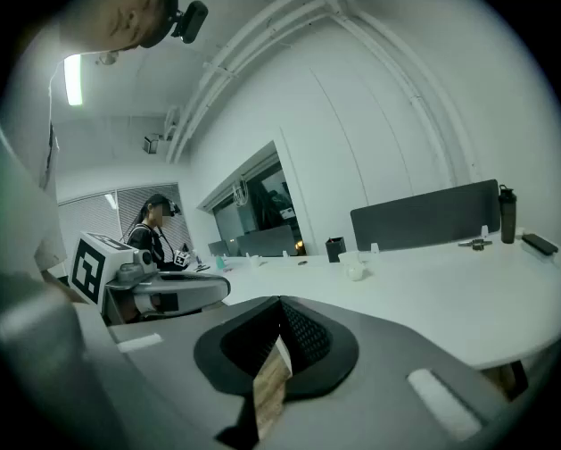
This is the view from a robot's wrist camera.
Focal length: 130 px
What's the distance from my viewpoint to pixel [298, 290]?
21.0 inches
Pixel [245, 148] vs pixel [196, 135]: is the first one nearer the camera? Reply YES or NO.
YES
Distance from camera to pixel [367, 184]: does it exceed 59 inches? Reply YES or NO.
NO
